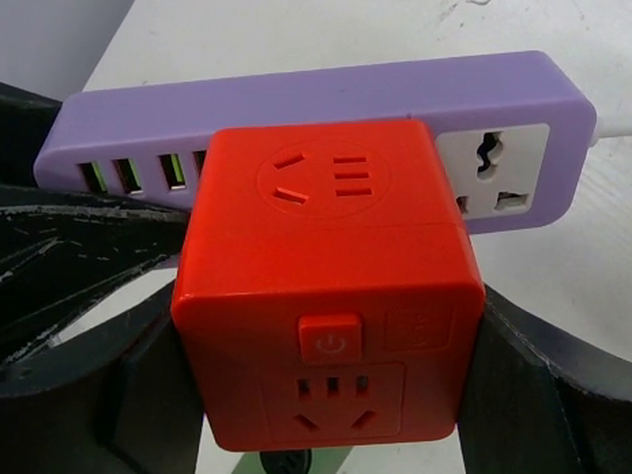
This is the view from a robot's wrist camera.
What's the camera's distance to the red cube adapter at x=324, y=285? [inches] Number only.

4

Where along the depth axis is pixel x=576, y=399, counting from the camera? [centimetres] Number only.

6

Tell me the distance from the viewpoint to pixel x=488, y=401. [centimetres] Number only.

10

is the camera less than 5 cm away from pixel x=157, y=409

No.

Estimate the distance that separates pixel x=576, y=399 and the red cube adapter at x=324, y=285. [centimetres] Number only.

5

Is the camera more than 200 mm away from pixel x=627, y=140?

Yes.

